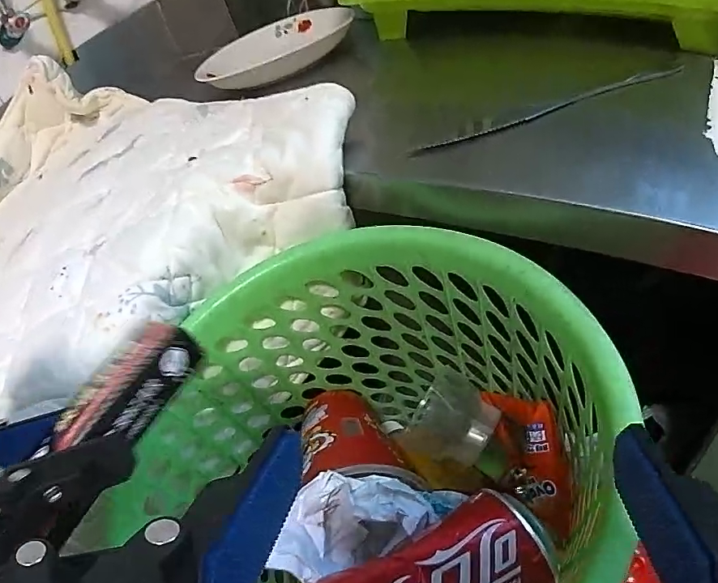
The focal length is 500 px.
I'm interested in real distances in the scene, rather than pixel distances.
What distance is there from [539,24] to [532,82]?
0.131m

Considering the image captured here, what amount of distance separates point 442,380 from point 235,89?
1.160 ft

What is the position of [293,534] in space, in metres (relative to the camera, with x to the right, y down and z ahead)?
(-0.037, 0.121, 0.230)

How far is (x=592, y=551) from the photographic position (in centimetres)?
14.7

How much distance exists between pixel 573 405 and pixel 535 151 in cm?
14.1

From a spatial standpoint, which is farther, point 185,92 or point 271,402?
point 185,92

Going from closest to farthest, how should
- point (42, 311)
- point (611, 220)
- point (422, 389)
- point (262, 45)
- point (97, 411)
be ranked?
point (97, 411)
point (611, 220)
point (42, 311)
point (422, 389)
point (262, 45)

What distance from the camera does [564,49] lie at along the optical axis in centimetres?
34.1

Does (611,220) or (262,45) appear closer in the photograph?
(611,220)

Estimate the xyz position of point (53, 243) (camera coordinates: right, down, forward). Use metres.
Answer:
(-0.269, -0.042, 0.374)

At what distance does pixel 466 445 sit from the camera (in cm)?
30.6

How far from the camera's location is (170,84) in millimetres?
639

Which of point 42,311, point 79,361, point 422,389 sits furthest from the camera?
point 422,389

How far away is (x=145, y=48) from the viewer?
706mm

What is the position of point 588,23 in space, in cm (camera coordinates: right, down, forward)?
(19.7, -24.9, 37.1)

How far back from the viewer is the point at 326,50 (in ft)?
1.485

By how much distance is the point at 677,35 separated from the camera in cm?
29.6

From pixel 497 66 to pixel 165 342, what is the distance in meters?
0.312

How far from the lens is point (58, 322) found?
28.4 centimetres

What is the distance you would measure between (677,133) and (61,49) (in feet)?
2.567

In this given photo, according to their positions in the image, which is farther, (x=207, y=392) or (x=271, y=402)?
(x=271, y=402)

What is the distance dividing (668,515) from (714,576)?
0.72 inches

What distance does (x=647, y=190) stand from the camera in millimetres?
213
